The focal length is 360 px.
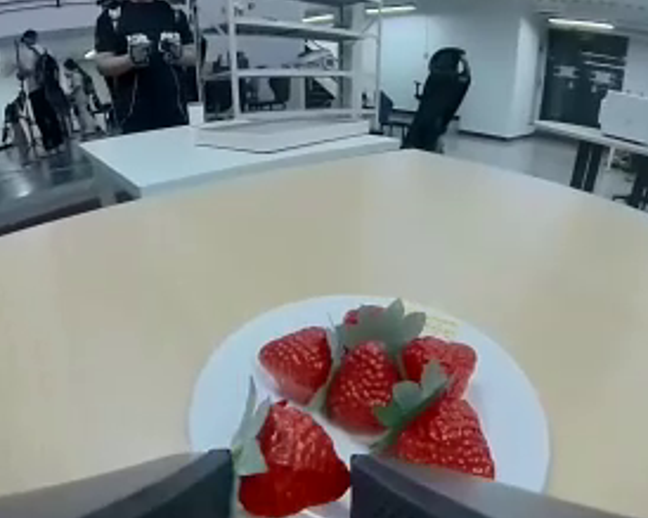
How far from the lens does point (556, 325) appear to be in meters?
0.207

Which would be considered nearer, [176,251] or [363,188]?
[176,251]

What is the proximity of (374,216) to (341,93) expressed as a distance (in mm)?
4331

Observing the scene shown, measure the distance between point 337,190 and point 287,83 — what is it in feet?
12.741

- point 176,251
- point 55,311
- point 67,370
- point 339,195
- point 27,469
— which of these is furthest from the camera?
point 339,195

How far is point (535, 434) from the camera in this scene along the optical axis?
0.403ft

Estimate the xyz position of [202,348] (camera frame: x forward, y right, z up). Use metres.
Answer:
(0.187, -0.067, -0.050)

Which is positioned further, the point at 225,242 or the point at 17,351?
the point at 225,242

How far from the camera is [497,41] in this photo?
15.884 ft

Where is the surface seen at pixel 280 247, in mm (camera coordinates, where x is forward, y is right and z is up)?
(303, -37, 10)

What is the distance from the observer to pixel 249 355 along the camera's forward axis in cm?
16.7

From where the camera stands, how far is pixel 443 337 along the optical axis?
0.182 meters

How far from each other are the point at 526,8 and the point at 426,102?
4.723 meters

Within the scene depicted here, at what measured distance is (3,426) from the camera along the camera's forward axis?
0.125 metres

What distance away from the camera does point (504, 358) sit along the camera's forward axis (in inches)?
6.41

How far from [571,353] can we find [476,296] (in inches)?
2.84

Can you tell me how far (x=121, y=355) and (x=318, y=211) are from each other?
0.254 meters

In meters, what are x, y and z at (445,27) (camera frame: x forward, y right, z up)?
(5.223, 2.024, 3.790)

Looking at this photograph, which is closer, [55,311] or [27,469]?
[27,469]

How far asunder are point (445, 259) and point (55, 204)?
2.924 metres

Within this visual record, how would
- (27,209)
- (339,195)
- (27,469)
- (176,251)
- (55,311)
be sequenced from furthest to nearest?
(27,209)
(339,195)
(176,251)
(55,311)
(27,469)

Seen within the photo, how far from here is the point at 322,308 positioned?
0.656 feet

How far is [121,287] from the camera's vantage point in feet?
0.793
